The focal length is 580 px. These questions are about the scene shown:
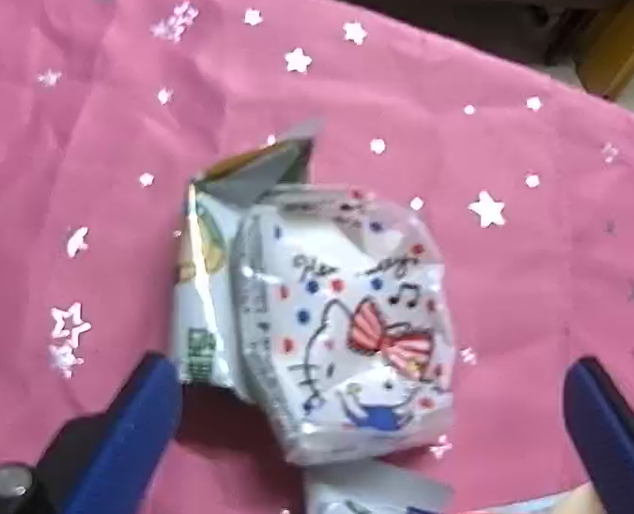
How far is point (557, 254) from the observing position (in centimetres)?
22.9

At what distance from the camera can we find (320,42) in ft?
0.827

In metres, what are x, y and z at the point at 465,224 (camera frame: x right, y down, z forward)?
(0.059, -0.013, 0.226)

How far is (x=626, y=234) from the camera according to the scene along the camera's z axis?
243mm

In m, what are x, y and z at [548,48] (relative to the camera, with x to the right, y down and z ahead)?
(0.692, -0.627, 1.558)

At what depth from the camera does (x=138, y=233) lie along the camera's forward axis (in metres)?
0.195

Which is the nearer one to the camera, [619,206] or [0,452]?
[0,452]

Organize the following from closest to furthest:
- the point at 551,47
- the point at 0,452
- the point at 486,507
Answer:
the point at 0,452, the point at 486,507, the point at 551,47

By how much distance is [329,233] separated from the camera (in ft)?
0.545

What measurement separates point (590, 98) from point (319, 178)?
0.549 feet

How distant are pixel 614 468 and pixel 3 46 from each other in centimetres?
26.4

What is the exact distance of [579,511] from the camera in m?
0.149

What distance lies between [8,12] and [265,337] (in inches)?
7.88

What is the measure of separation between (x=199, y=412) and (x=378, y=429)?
0.057 meters

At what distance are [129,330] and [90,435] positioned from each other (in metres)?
0.099

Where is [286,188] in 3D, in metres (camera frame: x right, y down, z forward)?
(-0.009, -0.021, 0.173)

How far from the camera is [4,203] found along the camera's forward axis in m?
0.188

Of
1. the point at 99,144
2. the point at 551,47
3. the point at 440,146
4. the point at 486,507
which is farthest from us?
the point at 551,47

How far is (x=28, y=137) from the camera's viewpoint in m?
0.201

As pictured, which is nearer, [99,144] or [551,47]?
[99,144]

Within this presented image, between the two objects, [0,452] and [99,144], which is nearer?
[0,452]

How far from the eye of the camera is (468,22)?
1.545 meters

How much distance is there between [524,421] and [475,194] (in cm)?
9.6
